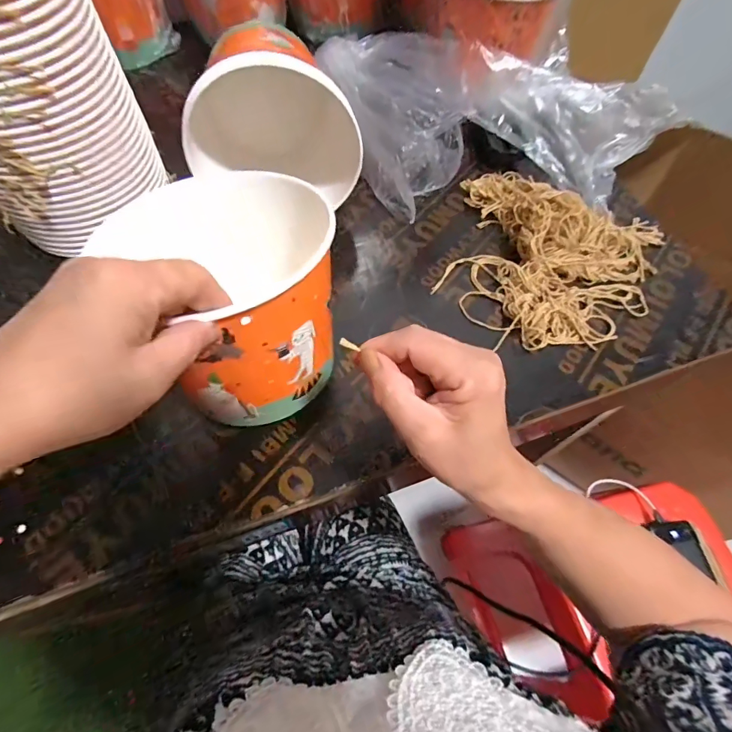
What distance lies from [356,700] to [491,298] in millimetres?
360

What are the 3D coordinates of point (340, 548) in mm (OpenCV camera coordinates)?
(-33, 233, 534)

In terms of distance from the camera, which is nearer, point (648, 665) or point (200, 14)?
point (648, 665)

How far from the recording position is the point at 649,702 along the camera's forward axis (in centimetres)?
24.2

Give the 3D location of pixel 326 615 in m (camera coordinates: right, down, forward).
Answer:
(-0.034, 0.213, 0.357)

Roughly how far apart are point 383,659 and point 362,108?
60.3cm

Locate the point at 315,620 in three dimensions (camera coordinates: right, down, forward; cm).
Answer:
(-4.2, 21.1, 34.7)

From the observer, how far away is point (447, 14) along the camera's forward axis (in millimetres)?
538

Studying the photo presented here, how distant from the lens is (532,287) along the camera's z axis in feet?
1.433

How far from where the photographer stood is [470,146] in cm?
55.6

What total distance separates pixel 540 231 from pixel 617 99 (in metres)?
0.231

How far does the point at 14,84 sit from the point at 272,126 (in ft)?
0.792

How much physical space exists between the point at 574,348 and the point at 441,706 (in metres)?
0.325

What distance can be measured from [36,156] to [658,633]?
1.933 ft

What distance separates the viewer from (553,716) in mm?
233

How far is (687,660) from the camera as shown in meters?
0.249

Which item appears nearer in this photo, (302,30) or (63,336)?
(63,336)

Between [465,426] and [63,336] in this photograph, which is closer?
[63,336]

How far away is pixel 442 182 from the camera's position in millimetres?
518

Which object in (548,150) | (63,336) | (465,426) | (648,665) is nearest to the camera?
(63,336)

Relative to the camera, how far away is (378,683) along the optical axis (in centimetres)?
24.1

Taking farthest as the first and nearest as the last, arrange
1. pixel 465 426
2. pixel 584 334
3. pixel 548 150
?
pixel 548 150 > pixel 584 334 > pixel 465 426

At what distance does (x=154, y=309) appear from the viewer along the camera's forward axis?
0.181 meters
